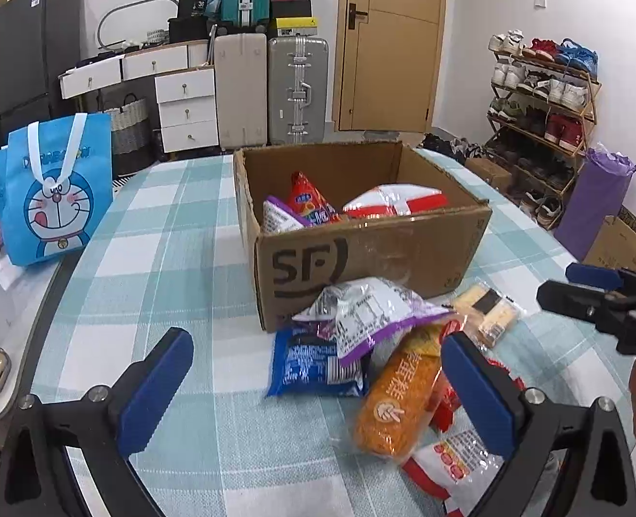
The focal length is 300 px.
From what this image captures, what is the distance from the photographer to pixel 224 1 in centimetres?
155.2

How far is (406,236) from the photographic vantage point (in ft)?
0.825

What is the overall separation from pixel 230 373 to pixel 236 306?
8.5 cm

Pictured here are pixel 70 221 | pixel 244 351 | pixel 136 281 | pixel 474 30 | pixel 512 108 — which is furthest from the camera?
pixel 474 30

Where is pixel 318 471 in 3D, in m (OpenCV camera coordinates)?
(0.001, 0.169, 0.192)

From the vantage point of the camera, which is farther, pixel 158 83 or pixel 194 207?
pixel 158 83

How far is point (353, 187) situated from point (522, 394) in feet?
1.253

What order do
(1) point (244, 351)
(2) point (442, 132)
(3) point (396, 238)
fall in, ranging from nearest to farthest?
(3) point (396, 238), (1) point (244, 351), (2) point (442, 132)

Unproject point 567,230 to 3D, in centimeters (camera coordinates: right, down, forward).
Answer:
(155.2, -15.4, 136.7)

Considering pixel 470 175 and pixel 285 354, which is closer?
pixel 285 354

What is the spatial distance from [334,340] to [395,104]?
3498 millimetres

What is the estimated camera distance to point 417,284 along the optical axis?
30.8 cm

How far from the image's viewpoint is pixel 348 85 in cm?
283.4

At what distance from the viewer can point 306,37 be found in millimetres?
1862

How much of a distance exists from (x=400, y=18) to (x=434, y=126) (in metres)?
1.456

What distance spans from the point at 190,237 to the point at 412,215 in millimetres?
323

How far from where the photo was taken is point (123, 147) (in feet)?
6.023

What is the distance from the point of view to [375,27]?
244.3 centimetres

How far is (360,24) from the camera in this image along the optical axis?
2.397 metres

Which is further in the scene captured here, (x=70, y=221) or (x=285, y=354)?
(x=70, y=221)

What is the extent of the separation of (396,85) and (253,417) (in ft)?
11.675

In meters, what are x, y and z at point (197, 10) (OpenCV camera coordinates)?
(-0.938, -1.904, 1.569)

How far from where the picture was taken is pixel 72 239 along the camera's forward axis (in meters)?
0.502
